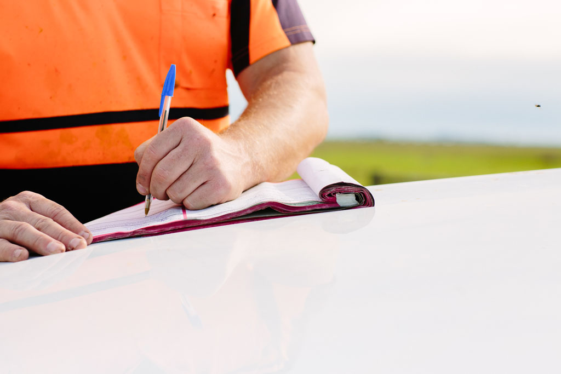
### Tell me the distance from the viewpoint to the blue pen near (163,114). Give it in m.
0.614 metres

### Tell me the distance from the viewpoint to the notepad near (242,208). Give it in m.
0.567 metres

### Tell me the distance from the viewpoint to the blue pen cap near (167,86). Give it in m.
0.604 metres

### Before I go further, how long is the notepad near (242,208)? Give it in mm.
255 millimetres

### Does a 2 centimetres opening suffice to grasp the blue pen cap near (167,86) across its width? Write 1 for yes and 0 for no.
1

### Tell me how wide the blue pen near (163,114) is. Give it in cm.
0.7 centimetres

